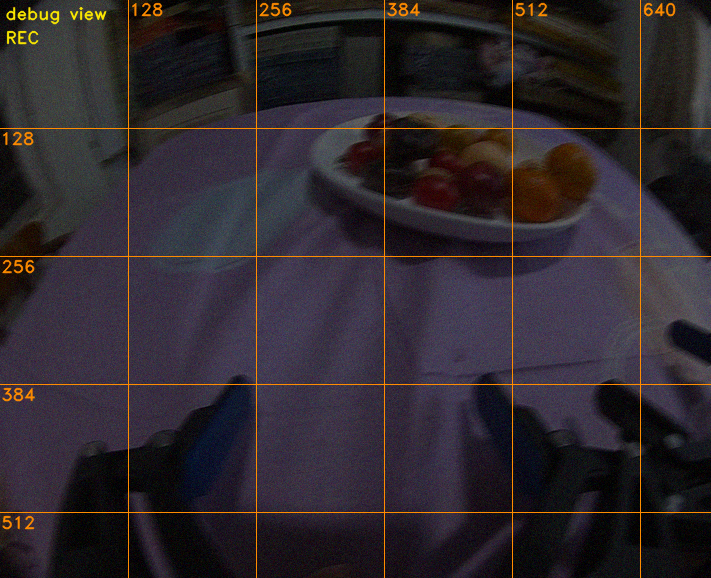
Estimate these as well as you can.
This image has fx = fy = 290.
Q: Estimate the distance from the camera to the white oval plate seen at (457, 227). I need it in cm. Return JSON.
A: {"estimate_cm": 15.7}
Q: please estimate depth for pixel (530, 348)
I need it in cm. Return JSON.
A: {"estimate_cm": 13.9}
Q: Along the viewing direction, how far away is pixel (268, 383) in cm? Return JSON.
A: {"estimate_cm": 13.5}
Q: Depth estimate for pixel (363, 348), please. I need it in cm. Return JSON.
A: {"estimate_cm": 14.5}
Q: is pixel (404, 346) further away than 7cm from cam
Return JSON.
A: {"estimate": true}
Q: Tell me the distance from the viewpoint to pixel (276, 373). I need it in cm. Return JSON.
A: {"estimate_cm": 13.9}
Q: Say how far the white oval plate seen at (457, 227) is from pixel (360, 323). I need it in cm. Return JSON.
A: {"estimate_cm": 7.8}
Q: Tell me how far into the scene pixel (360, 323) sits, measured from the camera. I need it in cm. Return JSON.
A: {"estimate_cm": 15.6}
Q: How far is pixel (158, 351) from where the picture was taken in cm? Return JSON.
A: {"estimate_cm": 15.1}
